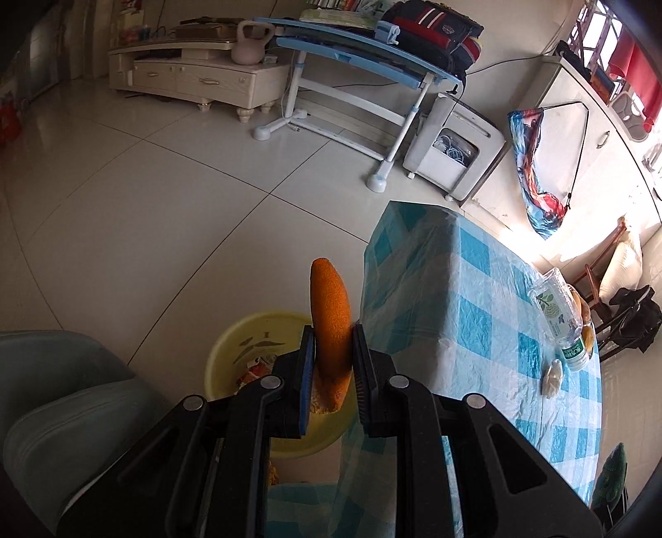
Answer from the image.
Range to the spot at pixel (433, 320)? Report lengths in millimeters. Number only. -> 231
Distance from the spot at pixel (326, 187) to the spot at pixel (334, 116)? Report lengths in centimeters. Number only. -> 65.7
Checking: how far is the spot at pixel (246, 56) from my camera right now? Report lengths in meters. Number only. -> 0.841
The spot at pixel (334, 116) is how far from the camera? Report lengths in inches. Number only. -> 50.9
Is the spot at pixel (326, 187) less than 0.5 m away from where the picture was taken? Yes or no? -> No
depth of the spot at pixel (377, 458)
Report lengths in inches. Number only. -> 7.0
